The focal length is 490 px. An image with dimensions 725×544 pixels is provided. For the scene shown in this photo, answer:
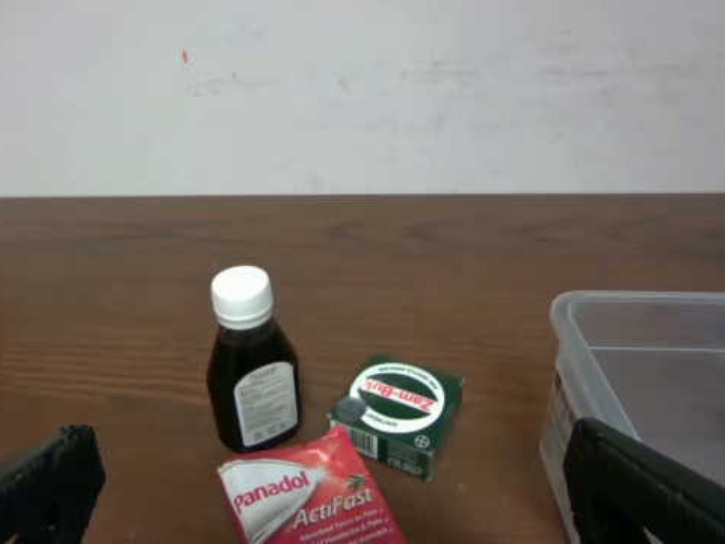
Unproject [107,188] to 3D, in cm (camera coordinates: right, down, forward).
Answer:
(-33.1, -10.9, 61.0)

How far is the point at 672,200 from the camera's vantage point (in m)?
0.603

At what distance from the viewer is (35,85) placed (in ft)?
1.779

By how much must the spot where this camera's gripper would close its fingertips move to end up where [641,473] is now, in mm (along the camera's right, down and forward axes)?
(51, -3, -17)

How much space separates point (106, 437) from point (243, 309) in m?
0.143

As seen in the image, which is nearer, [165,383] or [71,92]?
[165,383]

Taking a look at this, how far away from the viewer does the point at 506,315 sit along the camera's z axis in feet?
1.343

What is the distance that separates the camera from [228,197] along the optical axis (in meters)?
0.611

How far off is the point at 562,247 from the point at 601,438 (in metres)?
0.450

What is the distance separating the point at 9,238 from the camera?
0.519 meters

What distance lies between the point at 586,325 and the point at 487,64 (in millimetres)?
371

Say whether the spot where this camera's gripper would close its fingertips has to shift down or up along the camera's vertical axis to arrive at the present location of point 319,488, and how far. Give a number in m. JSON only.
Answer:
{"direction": "down", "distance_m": 0.068}

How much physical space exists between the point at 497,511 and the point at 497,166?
427mm

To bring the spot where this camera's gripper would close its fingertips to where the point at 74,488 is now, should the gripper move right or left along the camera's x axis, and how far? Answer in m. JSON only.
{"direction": "left", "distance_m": 0.042}

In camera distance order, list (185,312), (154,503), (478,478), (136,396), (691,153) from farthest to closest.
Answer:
(691,153) → (185,312) → (136,396) → (478,478) → (154,503)

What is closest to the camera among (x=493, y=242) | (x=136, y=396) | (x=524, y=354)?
(x=136, y=396)

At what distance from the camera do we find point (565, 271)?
1.532 feet

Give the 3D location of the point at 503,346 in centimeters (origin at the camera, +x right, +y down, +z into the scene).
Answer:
(10.4, 5.6, 37.6)

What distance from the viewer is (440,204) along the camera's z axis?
591 mm

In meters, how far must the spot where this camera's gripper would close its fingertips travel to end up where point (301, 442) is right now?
0.215

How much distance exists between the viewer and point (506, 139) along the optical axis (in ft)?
1.899

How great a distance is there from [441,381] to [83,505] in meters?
0.242

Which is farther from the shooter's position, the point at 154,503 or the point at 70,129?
the point at 70,129

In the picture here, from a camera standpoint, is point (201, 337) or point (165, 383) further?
point (201, 337)

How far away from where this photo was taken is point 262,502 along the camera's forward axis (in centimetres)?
22.1

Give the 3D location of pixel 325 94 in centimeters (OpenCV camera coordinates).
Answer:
(-4.3, -20.0, 55.0)

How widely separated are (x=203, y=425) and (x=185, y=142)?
39.1 centimetres
